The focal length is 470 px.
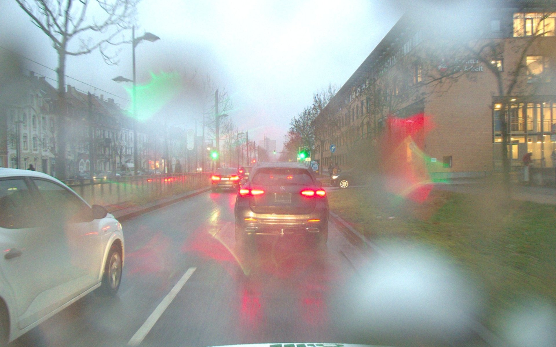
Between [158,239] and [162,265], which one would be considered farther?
[158,239]

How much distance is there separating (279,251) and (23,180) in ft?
16.6

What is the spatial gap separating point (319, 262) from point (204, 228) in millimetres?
2114

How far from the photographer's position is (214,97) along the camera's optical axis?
38.1 metres

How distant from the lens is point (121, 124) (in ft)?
161

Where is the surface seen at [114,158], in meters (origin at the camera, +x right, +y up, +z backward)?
(-15.54, 1.08, -43.34)

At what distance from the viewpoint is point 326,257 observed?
8336 mm

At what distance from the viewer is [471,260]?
21.8ft

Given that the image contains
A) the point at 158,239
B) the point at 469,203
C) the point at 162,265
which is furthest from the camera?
the point at 469,203

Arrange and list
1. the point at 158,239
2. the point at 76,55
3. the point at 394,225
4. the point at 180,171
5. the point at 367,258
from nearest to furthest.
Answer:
1. the point at 367,258
2. the point at 158,239
3. the point at 394,225
4. the point at 76,55
5. the point at 180,171

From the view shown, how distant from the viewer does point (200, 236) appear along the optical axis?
8.07 metres

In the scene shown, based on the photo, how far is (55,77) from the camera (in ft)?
40.5

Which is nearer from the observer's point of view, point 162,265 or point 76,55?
point 162,265

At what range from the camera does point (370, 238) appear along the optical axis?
9176mm

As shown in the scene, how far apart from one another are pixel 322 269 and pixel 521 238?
354 centimetres

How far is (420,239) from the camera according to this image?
859cm

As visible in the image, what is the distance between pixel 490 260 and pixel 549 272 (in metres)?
0.99

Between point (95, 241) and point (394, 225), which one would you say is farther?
point (394, 225)

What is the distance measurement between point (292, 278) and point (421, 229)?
330 cm

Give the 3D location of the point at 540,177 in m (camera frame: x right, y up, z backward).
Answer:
(12.32, -0.32, -22.30)

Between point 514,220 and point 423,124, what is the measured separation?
3655 cm

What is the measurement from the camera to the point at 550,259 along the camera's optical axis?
21.3 ft

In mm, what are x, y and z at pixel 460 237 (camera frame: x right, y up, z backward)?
(3235, -1160, -8505)
